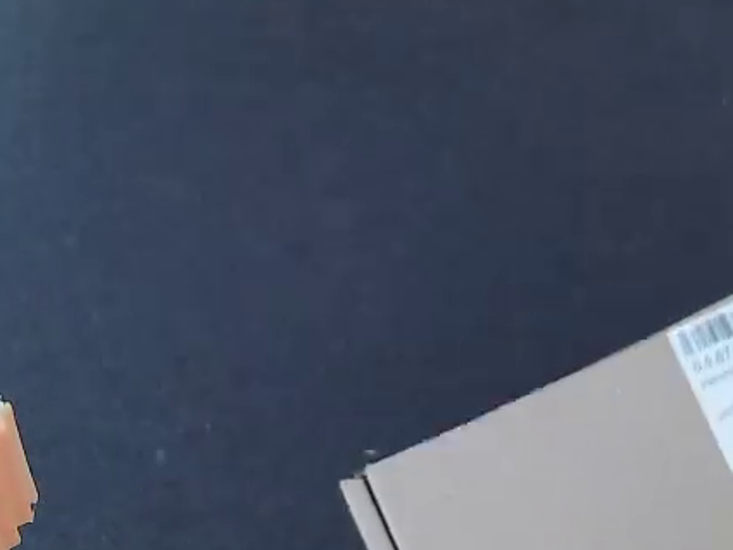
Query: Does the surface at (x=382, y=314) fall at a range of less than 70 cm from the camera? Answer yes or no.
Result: yes
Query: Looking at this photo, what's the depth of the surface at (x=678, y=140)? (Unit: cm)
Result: 37.2
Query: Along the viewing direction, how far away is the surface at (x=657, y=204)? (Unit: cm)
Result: 36.1
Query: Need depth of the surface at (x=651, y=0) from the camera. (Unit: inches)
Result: 15.8
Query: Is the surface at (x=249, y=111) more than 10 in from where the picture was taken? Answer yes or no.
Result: yes
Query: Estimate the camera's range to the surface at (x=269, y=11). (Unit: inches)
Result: 16.5
